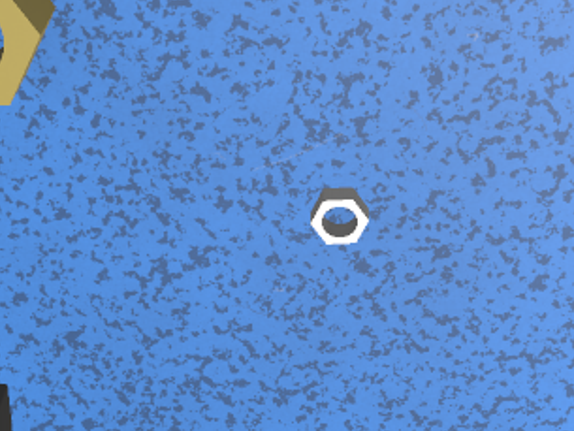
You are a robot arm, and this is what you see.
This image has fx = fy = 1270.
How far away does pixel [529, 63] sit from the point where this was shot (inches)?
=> 9.0 inches
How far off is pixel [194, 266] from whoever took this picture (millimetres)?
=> 254 millimetres
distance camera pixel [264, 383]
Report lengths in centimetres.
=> 26.8 centimetres
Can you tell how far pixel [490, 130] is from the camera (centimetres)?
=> 23.7 centimetres
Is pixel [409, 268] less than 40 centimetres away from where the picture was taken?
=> yes
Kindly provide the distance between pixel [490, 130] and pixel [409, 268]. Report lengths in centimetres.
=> 3.4 centimetres
